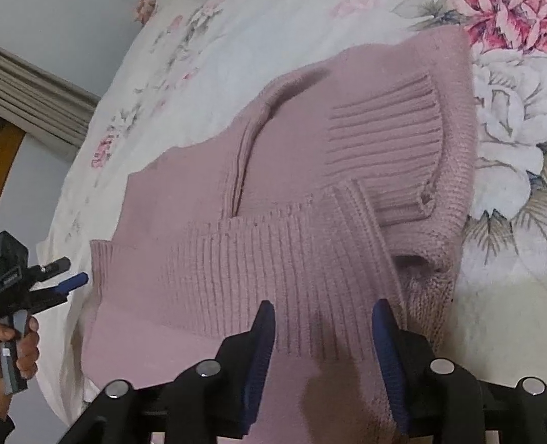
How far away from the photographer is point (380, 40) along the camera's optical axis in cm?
20.9

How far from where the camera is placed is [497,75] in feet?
0.42

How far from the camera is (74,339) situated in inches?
17.68

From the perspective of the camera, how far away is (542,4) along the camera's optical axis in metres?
0.11

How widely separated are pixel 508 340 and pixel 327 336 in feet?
0.27

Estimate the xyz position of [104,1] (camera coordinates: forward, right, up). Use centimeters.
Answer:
(136.5, -110.7, 133.0)

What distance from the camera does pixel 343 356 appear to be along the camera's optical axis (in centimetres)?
12.8

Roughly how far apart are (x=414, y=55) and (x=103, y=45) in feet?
6.28

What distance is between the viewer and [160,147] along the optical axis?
45.9 centimetres

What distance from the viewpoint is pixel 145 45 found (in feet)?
2.93

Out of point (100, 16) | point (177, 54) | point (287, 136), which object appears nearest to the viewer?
point (287, 136)

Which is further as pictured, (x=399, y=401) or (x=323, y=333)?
(x=323, y=333)

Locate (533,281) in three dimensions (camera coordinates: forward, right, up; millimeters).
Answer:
(93, 104, -24)

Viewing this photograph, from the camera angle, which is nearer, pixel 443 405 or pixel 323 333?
pixel 443 405

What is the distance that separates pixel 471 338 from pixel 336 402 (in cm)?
6.6

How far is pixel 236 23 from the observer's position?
47.2 centimetres

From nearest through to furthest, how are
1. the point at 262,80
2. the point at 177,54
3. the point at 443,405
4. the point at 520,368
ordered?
1. the point at 443,405
2. the point at 520,368
3. the point at 262,80
4. the point at 177,54

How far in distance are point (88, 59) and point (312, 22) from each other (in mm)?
1667

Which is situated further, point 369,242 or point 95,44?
point 95,44

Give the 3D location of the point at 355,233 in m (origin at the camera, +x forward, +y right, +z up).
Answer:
(0.128, 0.034, -0.005)

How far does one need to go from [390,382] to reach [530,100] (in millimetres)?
150

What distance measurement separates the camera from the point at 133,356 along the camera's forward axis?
0.26m

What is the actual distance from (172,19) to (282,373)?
1036mm
